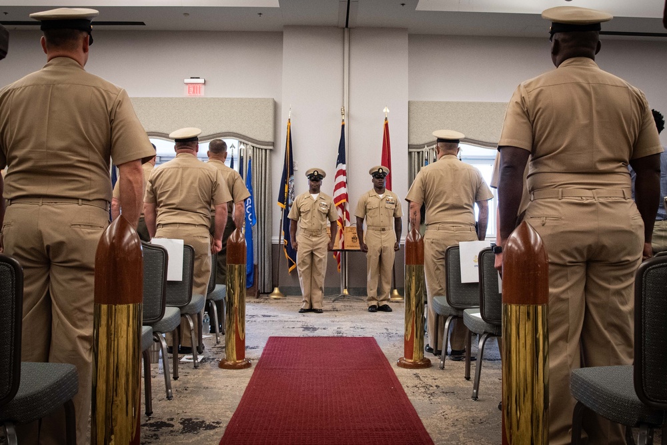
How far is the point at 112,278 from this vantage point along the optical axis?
85 cm

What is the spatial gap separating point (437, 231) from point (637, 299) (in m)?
2.72

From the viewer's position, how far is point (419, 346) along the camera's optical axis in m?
3.42

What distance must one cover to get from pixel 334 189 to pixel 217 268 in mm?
2751

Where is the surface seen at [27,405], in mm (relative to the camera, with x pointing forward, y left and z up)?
(1291, 727, -435)

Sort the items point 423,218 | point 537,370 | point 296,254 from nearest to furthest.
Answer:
point 537,370 → point 423,218 → point 296,254

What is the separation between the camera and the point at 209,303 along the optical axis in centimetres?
417

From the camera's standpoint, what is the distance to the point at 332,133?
7602 mm

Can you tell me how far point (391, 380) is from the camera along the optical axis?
3.08 meters

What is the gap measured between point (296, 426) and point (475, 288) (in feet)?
4.73

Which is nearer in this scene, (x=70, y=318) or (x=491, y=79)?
(x=70, y=318)

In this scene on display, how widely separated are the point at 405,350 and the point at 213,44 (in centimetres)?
601

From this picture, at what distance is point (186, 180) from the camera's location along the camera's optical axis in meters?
3.79

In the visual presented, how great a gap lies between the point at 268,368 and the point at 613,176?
2.28m

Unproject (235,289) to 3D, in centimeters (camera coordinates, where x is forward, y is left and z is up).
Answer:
(332, 60, -41)

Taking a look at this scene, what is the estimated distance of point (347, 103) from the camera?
300 inches

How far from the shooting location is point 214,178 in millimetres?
3930

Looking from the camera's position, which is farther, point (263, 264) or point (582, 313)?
point (263, 264)

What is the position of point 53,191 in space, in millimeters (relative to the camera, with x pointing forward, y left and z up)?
(1857, 957, 106)

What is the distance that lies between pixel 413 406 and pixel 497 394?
54cm

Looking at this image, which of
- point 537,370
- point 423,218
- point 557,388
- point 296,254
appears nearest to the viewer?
point 537,370

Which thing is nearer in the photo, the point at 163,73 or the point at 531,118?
the point at 531,118

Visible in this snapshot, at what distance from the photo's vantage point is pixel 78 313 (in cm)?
186
